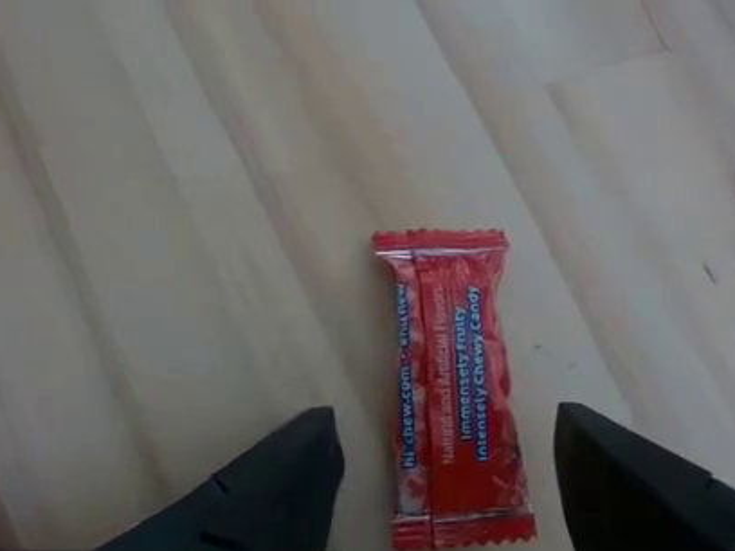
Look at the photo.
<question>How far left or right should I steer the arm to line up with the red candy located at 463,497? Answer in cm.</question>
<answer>right 0.6</answer>
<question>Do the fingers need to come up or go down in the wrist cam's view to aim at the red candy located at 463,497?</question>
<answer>down</answer>
